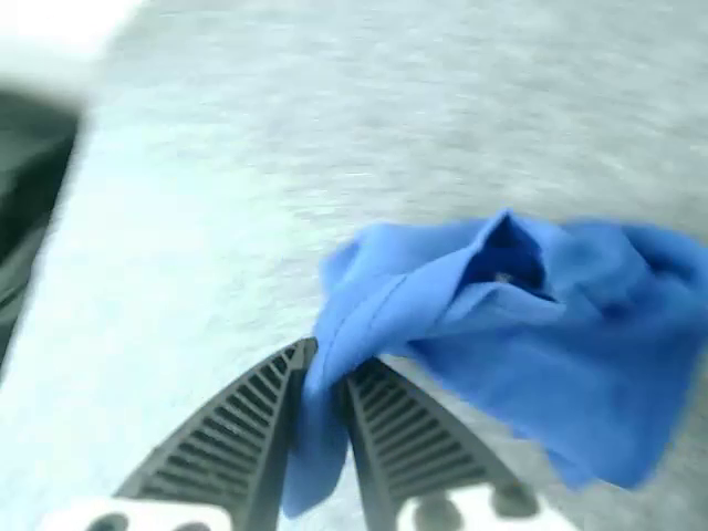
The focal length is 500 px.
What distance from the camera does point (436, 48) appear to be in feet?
1.31

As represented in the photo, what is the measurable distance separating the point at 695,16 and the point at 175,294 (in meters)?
0.43

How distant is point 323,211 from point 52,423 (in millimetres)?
282

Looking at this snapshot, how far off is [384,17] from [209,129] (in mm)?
185

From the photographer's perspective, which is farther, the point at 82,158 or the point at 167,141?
the point at 82,158

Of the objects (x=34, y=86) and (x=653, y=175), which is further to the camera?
(x=34, y=86)

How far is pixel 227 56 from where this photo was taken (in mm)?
488

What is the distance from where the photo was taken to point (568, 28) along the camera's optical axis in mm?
363

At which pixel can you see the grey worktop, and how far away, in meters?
(332, 111), 0.416 meters

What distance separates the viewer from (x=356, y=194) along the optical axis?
380mm

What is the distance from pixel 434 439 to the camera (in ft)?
0.31

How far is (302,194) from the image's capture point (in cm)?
39.9

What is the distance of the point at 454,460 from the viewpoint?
88 mm

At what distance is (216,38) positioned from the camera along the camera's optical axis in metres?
0.50

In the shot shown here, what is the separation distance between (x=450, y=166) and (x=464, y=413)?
0.17 m

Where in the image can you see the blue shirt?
(532, 320)

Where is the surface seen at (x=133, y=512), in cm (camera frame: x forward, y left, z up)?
(7.1, 3.1, -3.5)

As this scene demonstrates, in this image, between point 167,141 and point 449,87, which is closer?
point 449,87

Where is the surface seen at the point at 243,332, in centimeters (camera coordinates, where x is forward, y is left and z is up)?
(37.4, 8.1, -5.0)
